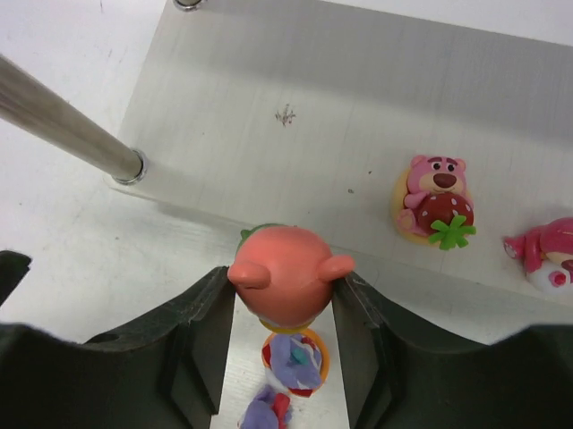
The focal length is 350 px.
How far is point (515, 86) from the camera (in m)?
0.271
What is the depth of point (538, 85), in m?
0.269
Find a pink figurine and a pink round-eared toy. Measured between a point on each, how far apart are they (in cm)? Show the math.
Pink figurine: pixel (543, 249), depth ≈ 21.3 cm
Pink round-eared toy: pixel (283, 270), depth ≈ 12.5 cm
Offset across the image ≈ 15.9 cm
Depth offset = 21.3 - 12.5 = 8.8 cm
Straight-line distance = √(offset across the image² + depth offset²) = √(15.9² + 8.8²) = 18.2 cm
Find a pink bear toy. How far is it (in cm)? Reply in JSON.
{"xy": [434, 174], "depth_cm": 22.4}
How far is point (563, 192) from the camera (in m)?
0.252
